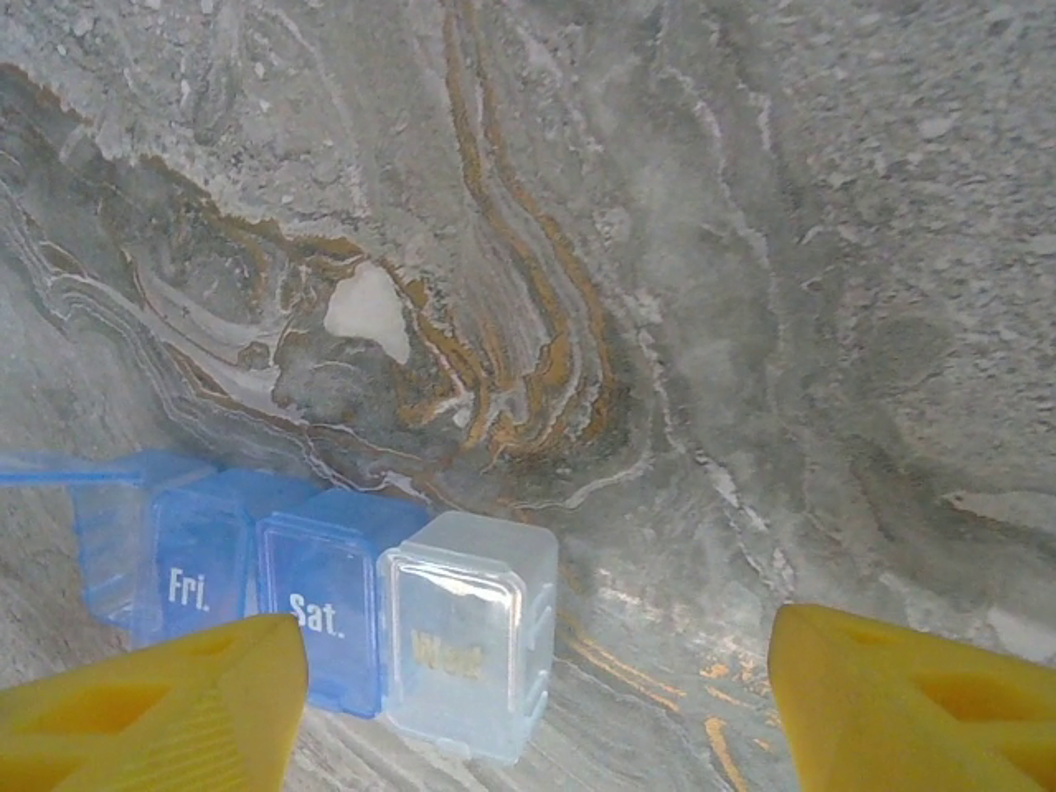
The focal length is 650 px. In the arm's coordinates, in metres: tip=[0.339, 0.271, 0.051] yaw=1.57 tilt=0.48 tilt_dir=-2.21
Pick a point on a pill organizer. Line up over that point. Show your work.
Pill organizer: at (471, 584)
Spot straight below the gripper: (603, 552)
Offset right in the image ≈ -0.016 m
Offset up in the image ≈ 0.001 m
Image right, in the arm's axes = (cos(yaw), sin(yaw)) = (cos(1.57), sin(1.57)) = (0.001, 1.000)
Image up, in the arm's axes = (-sin(yaw), cos(yaw)) = (-1.000, 0.001)
Move = offset right · image right + offset up · image up = -0.016 · (0.001, 1.000) + 0.001 · (-1.000, 0.001) = (-0.001, -0.016) m
New position = tip + move = (0.339, 0.271) + (-0.001, -0.016) = (0.338, 0.255) m
Length of the move = √((-0.001)² + (-0.016)²) = 0.016 m
Lined up before moving (within 0.02 m)? 0.016 < 0.02, so yes
